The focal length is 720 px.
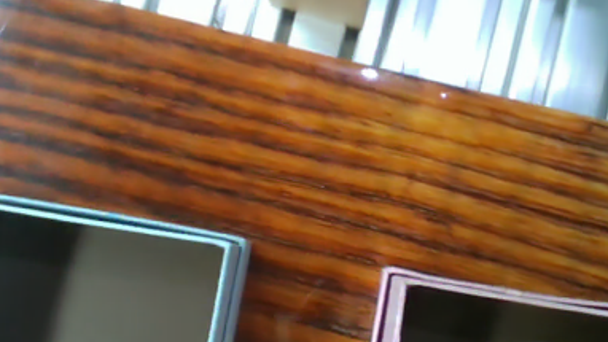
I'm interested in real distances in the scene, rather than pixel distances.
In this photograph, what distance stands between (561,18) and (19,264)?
0.342 metres

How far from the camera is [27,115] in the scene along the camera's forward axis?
43.1cm

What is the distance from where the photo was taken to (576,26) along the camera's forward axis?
1.393ft

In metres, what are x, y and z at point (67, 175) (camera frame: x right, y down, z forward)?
(-0.135, 0.003, 0.426)

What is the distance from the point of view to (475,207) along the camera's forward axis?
412mm

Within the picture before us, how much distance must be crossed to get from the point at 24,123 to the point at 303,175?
162 millimetres

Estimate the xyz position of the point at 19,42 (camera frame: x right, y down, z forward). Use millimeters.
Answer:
(-164, -74, 437)

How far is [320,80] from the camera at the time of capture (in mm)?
425

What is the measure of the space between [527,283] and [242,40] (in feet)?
0.717

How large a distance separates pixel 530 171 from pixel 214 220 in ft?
0.612

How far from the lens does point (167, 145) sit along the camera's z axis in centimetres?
42.5

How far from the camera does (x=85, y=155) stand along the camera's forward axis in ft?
1.399

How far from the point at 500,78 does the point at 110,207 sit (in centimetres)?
23.9

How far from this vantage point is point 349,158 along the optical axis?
0.419 metres

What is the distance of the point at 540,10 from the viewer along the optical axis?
42.7cm

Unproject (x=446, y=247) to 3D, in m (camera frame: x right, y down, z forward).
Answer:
(0.082, 0.044, 0.410)

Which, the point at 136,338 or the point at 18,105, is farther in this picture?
the point at 18,105

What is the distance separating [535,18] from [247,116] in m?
0.181

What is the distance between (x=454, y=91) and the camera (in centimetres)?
42.1
